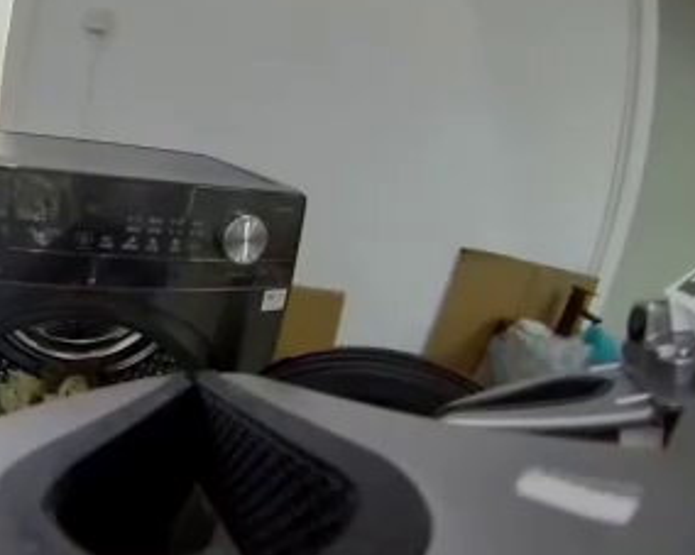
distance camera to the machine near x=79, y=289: 343 millimetres.
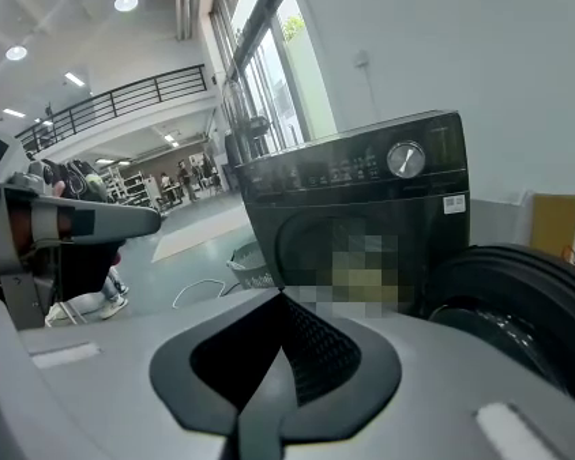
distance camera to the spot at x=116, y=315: 1386 millimetres.
